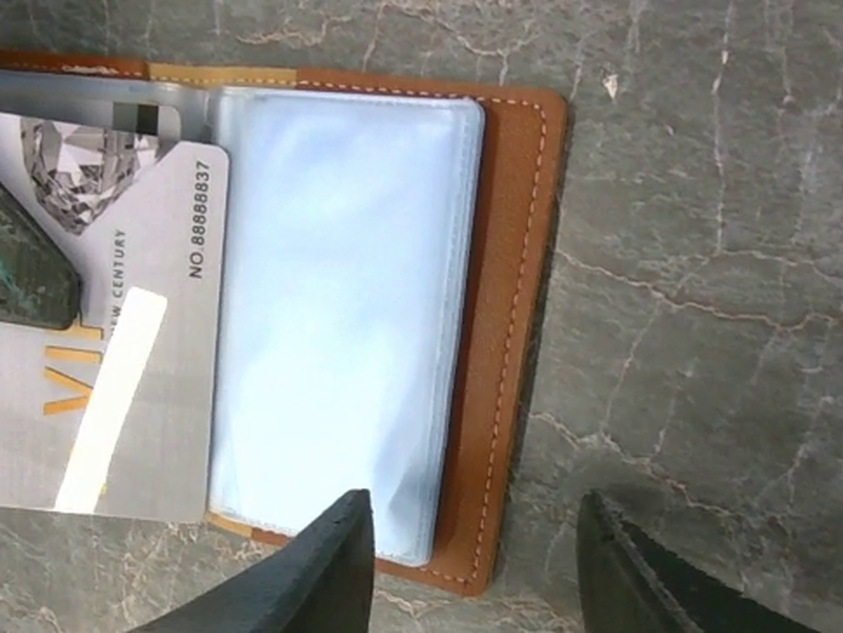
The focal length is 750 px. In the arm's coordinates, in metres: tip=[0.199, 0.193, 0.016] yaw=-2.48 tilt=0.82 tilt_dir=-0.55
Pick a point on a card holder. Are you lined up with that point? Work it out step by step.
Card holder: pixel (350, 164)
Spot straight below the gripper: (491, 493)
Gap right in the picture ≈ -0.028 m
Gap up in the picture ≈ 0.067 m
Picture right, in the arm's axes = (cos(yaw), sin(yaw)) = (cos(-2.48), sin(-2.48)) = (-0.789, -0.614)
Picture up, in the arm's axes = (-sin(yaw), cos(yaw)) = (0.614, -0.789)
Move = gap right × picture right + gap up × picture up = -0.028 × (-0.789, -0.614) + 0.067 × (0.614, -0.789) = (0.063, -0.036) m
New position = tip + move = (0.199, 0.193) + (0.063, -0.036) = (0.262, 0.157) m
Length of the move = √(0.063² + (-0.036)²) = 0.073 m
Lined up (within 0.02 m)? 0.073 ≥ 0.02, so no
